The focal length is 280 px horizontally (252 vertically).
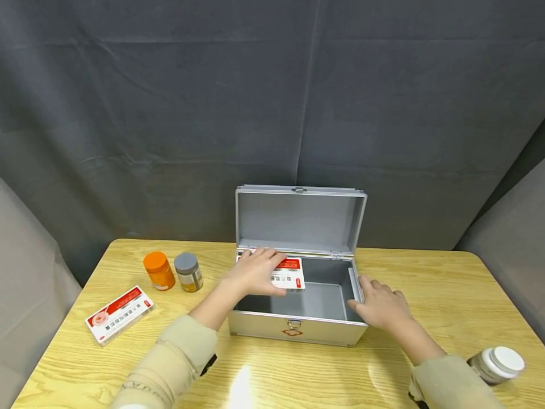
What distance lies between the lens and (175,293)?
0.651 meters

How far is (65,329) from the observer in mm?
566

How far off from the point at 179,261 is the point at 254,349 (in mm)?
255

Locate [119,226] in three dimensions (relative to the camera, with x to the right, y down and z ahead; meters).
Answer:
(-0.435, 0.070, 0.745)

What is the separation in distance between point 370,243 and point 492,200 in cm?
29.1

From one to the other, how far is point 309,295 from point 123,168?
1.790ft

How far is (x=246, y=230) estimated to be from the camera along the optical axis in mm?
646

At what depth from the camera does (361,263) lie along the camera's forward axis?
745 mm

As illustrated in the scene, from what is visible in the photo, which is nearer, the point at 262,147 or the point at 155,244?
the point at 262,147

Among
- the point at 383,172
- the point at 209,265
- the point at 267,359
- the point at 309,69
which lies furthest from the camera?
the point at 209,265

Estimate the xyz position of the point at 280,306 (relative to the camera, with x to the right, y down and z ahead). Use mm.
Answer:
(17, 255, 632)

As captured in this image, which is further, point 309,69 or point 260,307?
point 260,307

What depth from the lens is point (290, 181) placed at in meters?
0.604

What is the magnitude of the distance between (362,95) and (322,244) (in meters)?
0.341

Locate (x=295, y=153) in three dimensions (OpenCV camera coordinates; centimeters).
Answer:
(4.4, -11.2, 56.0)

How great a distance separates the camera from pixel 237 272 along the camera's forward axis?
0.473 metres

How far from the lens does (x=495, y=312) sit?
0.662m

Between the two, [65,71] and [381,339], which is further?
[381,339]

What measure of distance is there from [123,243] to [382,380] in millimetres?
716

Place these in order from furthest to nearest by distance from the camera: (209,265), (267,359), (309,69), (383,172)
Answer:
(209,265)
(383,172)
(267,359)
(309,69)

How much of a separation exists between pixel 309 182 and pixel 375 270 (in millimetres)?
304

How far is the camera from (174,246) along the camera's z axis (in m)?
0.766

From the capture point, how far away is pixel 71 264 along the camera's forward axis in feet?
2.390
